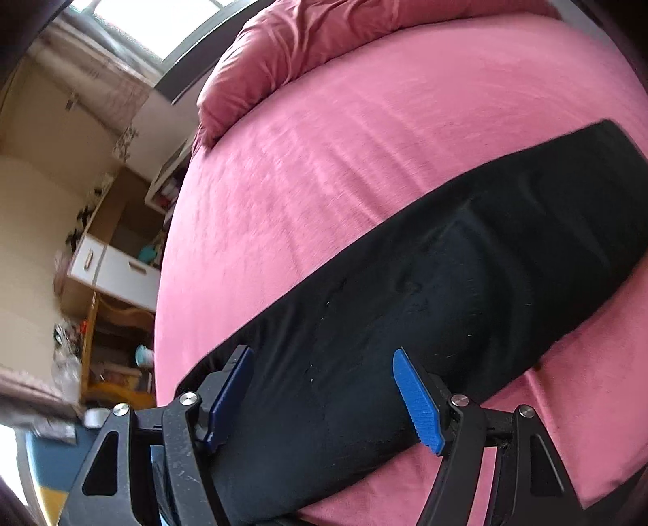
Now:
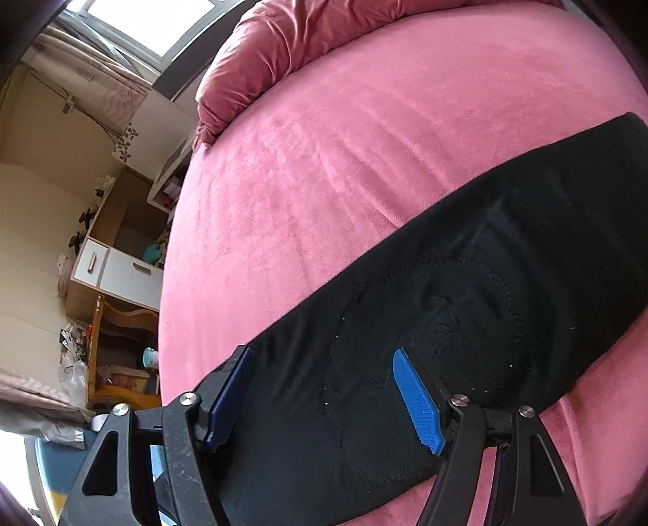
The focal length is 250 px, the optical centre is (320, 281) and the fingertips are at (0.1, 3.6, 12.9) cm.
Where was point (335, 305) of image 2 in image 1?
[320, 293]
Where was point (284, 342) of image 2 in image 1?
[276, 327]
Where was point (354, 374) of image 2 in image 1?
[336, 352]
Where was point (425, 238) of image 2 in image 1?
[401, 233]
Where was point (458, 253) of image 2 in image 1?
[429, 246]
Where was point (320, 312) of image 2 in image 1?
[308, 300]
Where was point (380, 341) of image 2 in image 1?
[359, 322]
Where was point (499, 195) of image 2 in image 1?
[469, 195]
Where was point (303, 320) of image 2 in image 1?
[292, 308]
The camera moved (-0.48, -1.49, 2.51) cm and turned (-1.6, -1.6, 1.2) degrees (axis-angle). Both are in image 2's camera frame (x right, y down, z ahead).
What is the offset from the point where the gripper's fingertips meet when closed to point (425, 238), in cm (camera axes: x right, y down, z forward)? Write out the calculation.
Same point in image 1: (401, 233)
Lens distortion: too large to triangulate
Depth by eye ~ 16.0 cm
Right of the camera ~ 7.3 cm
Down from the camera ~ -3.0 cm
Offset = (right, down, depth) - fingertips = (7.3, -3.0, 16.0) - (0.1, 3.6, 12.9) = (7.2, -6.6, 3.1) cm
If I closed now, would that point be between the fingertips? no
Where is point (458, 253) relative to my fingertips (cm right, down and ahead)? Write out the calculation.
Same point in image 1: (429, 246)
Lens distortion: too large to triangulate
Depth by eye ~ 14.4 cm
Right of the camera ~ 9.0 cm
Down from the camera ~ -1.8 cm
Offset = (right, down, depth) - fingertips = (9.0, -1.8, 14.4) - (0.1, 3.6, 12.9) = (8.9, -5.4, 1.5) cm
If I closed now, would that point be between the fingertips? no
